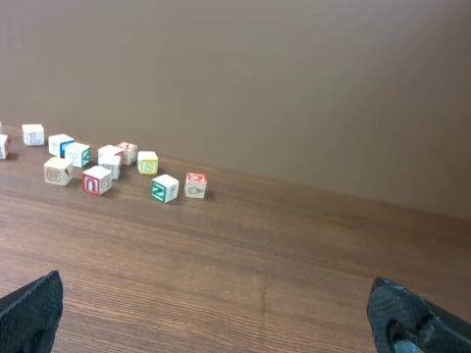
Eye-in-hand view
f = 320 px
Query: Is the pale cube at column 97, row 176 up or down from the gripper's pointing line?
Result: down
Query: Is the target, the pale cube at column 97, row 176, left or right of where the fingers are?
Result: left
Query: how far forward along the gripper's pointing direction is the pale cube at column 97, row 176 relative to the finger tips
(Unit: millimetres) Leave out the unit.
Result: 338
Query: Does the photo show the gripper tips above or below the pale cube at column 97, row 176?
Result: below
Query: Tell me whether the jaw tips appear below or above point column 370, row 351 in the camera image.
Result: above
